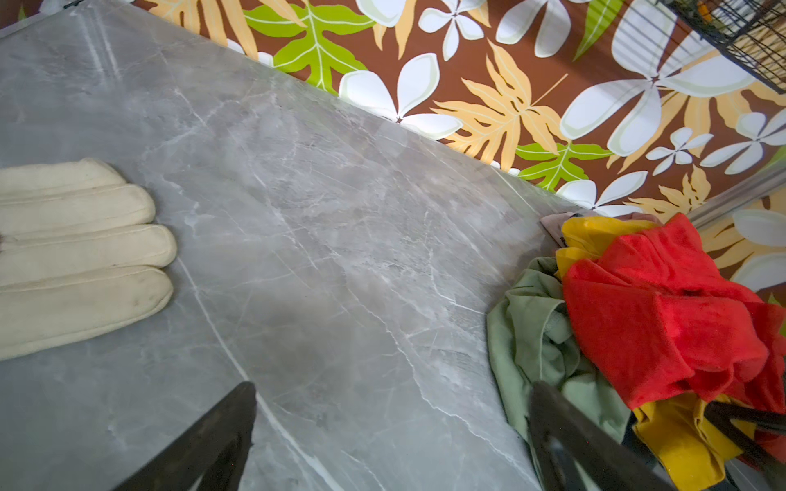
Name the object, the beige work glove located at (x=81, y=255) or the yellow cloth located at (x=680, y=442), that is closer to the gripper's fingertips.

The beige work glove.

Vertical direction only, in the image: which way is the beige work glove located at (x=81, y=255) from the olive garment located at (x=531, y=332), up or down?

Up.

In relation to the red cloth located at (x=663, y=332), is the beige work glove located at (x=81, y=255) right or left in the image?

Left.

